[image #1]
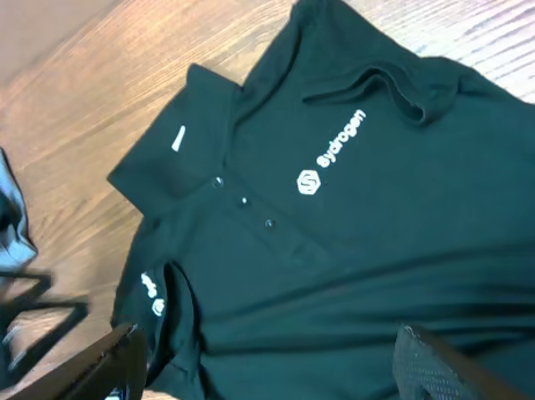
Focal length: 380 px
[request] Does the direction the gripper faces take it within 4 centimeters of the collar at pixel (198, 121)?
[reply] Nope.
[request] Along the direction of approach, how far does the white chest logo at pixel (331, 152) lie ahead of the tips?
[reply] About 28.3 centimeters.
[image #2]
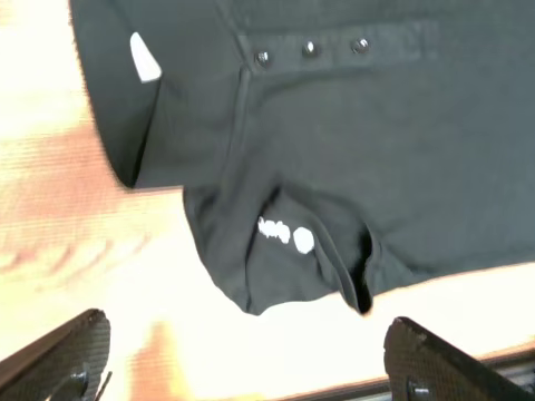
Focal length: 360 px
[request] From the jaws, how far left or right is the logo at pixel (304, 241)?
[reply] 4.9 centimeters right.
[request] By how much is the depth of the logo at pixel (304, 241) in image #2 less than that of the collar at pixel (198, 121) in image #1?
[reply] 11.1 centimeters.
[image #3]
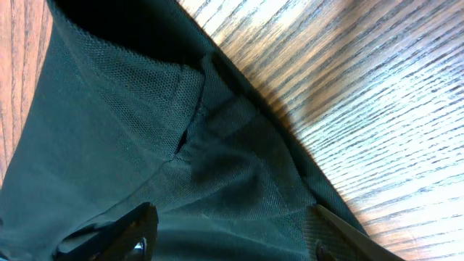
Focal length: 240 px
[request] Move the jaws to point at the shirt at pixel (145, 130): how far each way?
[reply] 4.4 centimeters left, 2.0 centimeters up.
